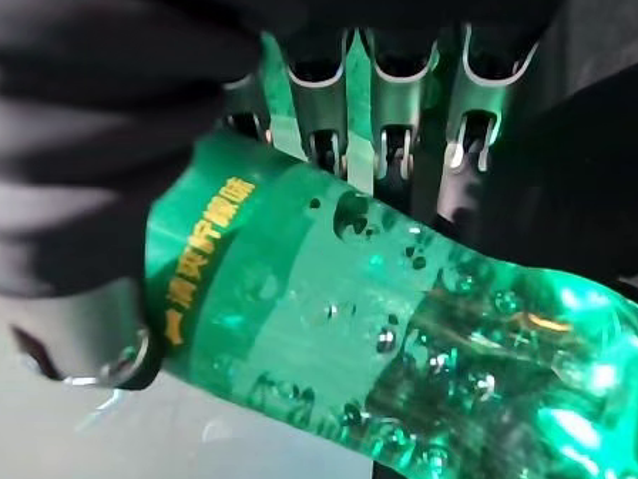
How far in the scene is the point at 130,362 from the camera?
0.276ft

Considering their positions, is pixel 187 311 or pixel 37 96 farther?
pixel 187 311

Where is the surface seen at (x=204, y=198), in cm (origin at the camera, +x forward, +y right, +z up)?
(10.0, -2.5, 0.9)

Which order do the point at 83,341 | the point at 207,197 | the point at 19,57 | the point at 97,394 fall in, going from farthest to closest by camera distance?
1. the point at 97,394
2. the point at 207,197
3. the point at 83,341
4. the point at 19,57

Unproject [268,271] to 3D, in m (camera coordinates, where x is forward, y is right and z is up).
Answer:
(0.097, -0.011, -0.007)

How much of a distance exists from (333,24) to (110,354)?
0.065 meters

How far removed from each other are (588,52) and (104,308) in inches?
6.42

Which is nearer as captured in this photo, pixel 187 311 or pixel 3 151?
pixel 3 151

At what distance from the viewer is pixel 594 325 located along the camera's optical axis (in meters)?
0.094

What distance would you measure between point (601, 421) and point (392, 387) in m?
0.043

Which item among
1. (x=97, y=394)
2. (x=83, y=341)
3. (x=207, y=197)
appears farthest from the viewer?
(x=97, y=394)

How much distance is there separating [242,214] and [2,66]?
0.194 ft

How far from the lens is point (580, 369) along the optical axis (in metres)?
0.092

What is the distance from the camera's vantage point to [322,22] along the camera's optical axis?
0.222 ft

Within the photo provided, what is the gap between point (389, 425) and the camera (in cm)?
9.5

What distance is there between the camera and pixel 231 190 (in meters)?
0.101

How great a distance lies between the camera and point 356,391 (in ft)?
0.314

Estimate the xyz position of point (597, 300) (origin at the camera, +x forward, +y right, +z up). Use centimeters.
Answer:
(9.6, 6.0, -1.3)

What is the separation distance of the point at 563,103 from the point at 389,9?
0.383 feet

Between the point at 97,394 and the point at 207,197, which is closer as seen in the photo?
the point at 207,197

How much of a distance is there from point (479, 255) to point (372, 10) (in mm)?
57

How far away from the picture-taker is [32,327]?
0.222 ft

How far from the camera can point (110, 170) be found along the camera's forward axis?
0.176ft
